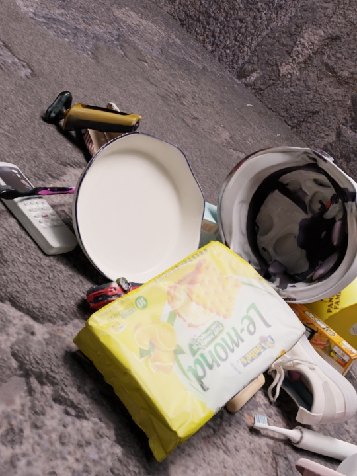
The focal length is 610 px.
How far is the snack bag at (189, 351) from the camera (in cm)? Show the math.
Endpoints: (120, 401), (265, 279)
Physical size ~ 21.0 cm
Apparent size = sqrt((265 - 120)**2 + (401 - 279)**2) = 189 px
Depth = focal length * physical size / apparent size = 610 * 21.0 / 189 = 67.8 cm
